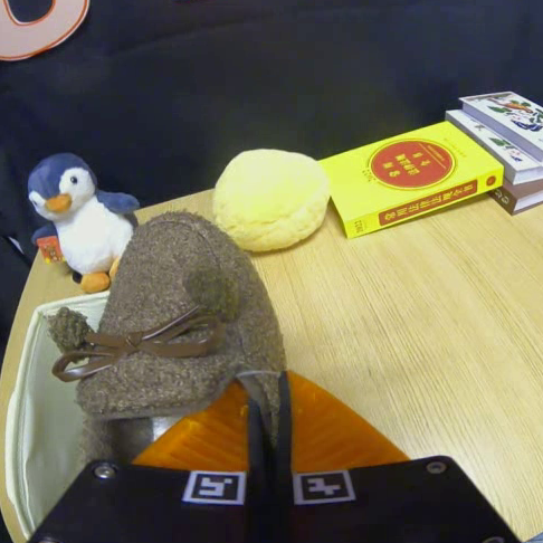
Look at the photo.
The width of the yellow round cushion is 157 mm.
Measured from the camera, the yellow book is 527 mm away.
